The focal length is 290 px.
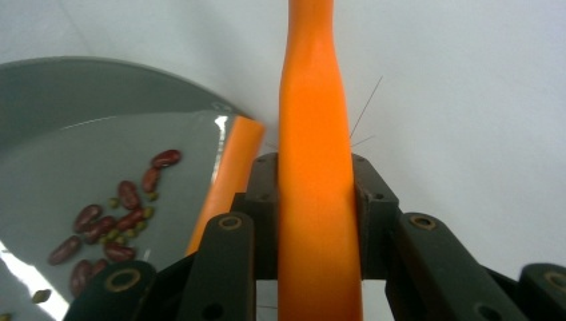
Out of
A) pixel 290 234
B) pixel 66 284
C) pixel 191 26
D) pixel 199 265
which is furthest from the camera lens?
pixel 191 26

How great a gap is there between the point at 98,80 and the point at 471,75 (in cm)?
21.9

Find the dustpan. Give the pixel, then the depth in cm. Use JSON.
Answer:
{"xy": [87, 141], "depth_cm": 15.9}

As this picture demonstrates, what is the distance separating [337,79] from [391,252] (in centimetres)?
6.0

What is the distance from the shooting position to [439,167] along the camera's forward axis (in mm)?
160

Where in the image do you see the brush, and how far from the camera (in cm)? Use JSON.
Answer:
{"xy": [314, 154], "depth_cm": 8.9}

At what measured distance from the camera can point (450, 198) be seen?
154mm

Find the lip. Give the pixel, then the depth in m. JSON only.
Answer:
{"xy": [230, 174], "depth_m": 0.148}

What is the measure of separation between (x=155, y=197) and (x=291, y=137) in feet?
0.31

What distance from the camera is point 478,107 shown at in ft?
0.57

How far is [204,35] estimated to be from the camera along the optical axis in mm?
183

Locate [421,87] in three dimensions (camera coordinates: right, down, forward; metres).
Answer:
(0.084, -0.044, 0.175)

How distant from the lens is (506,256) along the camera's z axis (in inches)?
5.73

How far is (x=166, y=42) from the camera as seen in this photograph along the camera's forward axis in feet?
0.59

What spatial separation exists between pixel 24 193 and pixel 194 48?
120 millimetres

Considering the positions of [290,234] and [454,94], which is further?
[454,94]

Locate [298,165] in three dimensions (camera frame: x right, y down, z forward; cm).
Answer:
(0.5, 0.2, 8.8)

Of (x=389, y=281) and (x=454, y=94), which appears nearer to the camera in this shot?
(x=389, y=281)

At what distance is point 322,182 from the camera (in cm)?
8.5

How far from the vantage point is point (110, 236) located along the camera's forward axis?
14.2cm
